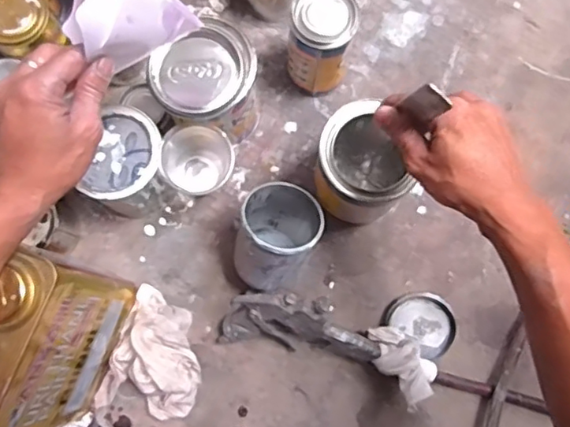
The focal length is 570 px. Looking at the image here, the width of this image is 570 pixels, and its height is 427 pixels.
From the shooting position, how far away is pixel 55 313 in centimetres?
45.8

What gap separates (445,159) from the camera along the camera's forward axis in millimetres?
417

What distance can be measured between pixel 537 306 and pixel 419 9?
19.68 inches

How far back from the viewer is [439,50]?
734 millimetres

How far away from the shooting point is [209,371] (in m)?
0.661

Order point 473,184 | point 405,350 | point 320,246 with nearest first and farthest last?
point 473,184, point 405,350, point 320,246

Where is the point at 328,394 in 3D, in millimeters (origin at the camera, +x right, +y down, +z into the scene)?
(50, 208, 657)

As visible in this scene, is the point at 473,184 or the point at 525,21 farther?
the point at 525,21

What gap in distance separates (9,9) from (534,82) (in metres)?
0.630

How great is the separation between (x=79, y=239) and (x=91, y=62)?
1.041 feet

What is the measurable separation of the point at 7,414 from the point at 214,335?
0.873 feet

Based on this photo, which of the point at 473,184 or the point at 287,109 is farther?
the point at 287,109

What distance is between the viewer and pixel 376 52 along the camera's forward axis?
2.407 feet

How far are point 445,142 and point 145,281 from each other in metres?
0.412

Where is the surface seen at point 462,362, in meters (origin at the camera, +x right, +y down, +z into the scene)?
(0.209, 0.175, 0.673)

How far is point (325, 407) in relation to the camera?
65.4 centimetres

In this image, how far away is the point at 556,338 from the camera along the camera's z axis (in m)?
0.353

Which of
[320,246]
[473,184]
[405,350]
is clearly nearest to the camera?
[473,184]

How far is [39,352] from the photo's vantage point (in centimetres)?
45.3

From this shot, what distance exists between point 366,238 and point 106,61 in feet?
1.228

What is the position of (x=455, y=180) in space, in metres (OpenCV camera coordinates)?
(0.123, -0.024, 0.412)

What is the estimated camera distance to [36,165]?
408 millimetres

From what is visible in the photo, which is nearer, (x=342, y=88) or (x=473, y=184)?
(x=473, y=184)
